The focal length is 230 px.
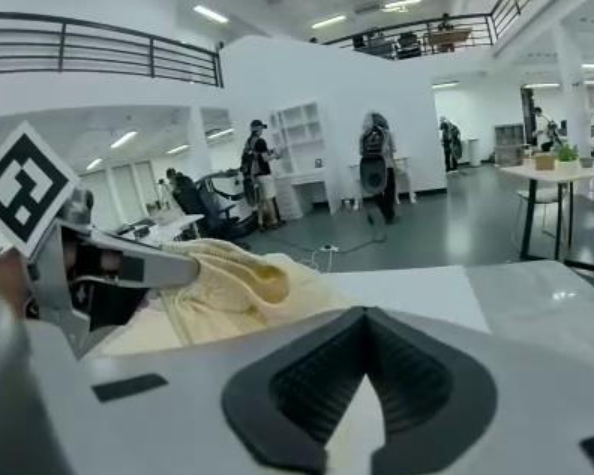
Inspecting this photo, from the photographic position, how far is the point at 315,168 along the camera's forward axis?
3927 millimetres

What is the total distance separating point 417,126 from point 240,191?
306.9 centimetres

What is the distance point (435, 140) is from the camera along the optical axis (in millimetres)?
2867

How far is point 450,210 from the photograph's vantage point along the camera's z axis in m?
2.455

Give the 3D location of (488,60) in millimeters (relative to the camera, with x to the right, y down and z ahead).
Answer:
(3757, -3636, 2655)

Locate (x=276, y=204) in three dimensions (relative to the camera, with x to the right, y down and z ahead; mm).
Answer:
(-360, -563, 4000)

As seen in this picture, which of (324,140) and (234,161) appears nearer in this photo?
(324,140)

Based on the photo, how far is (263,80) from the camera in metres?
3.724

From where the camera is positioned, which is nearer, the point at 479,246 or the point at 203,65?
the point at 479,246

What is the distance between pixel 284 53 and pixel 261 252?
3.427m

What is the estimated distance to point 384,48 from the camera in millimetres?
3762

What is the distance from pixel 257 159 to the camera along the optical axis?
331.6 cm

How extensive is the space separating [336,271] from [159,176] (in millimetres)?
8474

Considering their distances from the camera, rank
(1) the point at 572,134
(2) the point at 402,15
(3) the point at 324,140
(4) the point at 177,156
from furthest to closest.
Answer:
(4) the point at 177,156 → (2) the point at 402,15 → (3) the point at 324,140 → (1) the point at 572,134

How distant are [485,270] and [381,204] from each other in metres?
2.442

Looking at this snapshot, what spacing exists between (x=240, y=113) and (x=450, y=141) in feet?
14.835

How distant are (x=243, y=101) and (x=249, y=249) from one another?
9.829 feet

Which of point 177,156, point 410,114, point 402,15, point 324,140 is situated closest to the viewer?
point 410,114

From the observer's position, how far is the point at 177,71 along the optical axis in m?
3.433

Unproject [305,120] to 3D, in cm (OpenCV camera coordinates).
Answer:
(6.4, -195.8, 355.6)

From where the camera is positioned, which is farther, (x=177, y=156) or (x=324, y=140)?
(x=177, y=156)

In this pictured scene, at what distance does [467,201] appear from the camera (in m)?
2.553

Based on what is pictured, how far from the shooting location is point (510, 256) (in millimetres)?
1306
